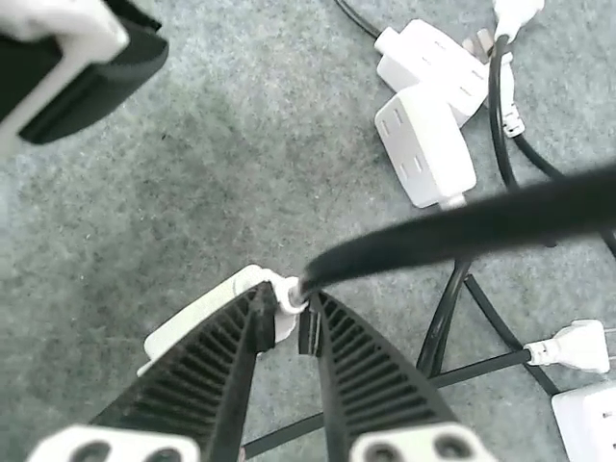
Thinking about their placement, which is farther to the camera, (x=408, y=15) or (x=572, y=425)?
(x=408, y=15)

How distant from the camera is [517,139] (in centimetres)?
22.3

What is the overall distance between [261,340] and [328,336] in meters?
0.02

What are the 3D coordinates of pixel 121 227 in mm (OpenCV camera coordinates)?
(-78, -2, 173)

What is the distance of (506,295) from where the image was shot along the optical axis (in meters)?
0.21

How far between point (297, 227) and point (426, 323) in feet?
0.24

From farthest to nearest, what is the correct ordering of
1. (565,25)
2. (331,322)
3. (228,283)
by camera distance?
(565,25)
(228,283)
(331,322)

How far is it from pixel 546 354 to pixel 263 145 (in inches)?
6.17

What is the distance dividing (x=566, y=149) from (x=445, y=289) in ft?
0.35

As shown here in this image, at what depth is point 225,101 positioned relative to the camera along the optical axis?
19.2 cm

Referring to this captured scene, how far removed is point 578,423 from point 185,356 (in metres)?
0.17

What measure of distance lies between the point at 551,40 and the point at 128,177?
23.5 centimetres

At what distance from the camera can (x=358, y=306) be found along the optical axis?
189 millimetres

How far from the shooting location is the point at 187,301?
0.17 metres

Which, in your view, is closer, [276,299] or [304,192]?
[276,299]

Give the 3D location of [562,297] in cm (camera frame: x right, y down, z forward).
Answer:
(12.1, 3.3, 21.5)

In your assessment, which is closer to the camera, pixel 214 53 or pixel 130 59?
pixel 130 59

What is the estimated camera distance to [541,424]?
20.0 cm

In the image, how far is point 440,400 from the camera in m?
0.09

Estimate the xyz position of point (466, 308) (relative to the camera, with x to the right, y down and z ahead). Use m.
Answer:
(0.069, 0.036, 0.202)

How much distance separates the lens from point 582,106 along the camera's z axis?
0.24 m

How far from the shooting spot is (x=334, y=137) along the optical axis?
20.1 centimetres

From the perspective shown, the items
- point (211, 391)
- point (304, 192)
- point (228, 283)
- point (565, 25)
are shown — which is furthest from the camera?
point (565, 25)
